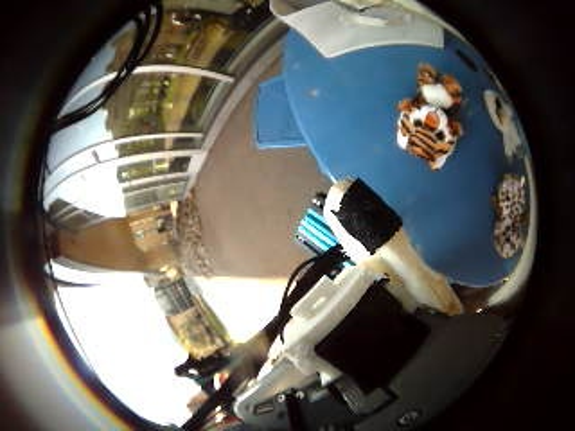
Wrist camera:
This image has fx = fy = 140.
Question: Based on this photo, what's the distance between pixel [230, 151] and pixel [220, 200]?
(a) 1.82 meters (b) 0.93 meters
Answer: b

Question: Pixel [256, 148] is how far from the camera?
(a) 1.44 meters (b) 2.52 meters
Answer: a

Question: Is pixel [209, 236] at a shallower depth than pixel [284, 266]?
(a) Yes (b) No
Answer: b

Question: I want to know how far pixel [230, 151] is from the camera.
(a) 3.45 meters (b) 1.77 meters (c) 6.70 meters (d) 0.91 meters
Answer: b

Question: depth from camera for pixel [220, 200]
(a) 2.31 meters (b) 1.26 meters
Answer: a

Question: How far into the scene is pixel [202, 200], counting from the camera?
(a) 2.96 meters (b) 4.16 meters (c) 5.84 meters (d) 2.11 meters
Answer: a

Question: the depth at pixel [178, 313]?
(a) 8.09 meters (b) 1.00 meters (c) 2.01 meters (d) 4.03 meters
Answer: d

